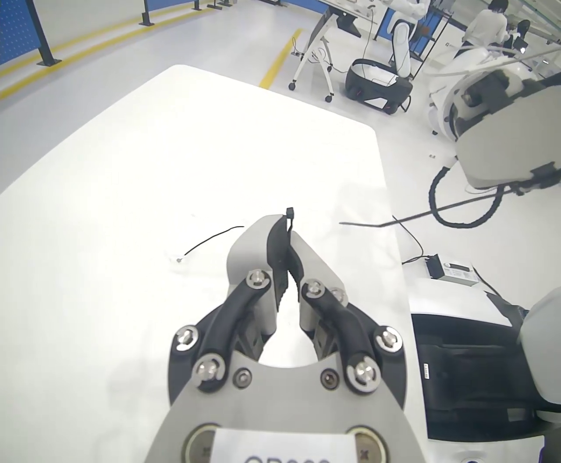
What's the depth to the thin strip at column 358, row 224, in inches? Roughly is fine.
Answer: 14 in.
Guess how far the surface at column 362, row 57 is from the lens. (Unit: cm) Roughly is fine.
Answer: 325 cm.
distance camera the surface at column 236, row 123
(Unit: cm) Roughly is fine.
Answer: 45 cm.
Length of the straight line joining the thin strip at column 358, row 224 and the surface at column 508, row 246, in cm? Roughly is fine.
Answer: 204 cm.
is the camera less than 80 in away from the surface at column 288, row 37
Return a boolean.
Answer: False
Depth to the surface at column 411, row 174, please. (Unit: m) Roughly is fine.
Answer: 1.74 m.
